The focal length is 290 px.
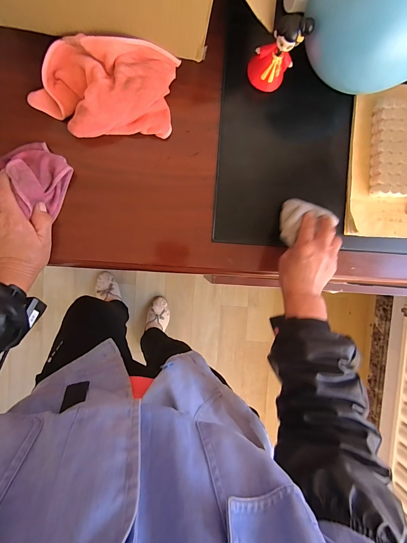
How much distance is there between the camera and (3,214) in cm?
38.4

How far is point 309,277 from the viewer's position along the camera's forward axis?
411mm

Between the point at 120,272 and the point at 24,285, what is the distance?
2.552 ft

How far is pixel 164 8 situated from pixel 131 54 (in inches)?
2.64

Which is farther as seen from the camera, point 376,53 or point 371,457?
point 376,53

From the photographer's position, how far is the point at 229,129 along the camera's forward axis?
0.458m

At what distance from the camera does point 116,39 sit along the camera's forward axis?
37.7 centimetres

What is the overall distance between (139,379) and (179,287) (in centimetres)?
84.6

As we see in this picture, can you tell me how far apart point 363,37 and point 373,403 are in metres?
1.523

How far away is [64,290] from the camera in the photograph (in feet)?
3.824

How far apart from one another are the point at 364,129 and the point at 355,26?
0.568 ft

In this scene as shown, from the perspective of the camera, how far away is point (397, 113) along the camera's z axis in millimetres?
468

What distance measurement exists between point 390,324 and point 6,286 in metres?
1.472

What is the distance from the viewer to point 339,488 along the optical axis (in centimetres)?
25.9

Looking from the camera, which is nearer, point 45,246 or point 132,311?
point 45,246

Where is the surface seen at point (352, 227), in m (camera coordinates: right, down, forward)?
(0.254, -0.075, 0.486)

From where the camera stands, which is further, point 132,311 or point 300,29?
point 132,311

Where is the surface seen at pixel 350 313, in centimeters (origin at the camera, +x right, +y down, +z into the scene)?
(69.7, 19.9, 135.4)

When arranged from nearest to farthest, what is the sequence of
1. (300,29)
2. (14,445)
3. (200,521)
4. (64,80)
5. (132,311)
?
(200,521), (14,445), (300,29), (64,80), (132,311)

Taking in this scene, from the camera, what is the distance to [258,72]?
44.0cm

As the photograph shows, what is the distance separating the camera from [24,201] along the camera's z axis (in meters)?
0.391

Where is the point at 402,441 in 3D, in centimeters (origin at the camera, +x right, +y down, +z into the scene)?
(81.0, 69.1, 116.0)

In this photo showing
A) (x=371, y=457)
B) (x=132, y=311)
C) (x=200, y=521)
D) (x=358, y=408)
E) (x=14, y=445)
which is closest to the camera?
(x=200, y=521)
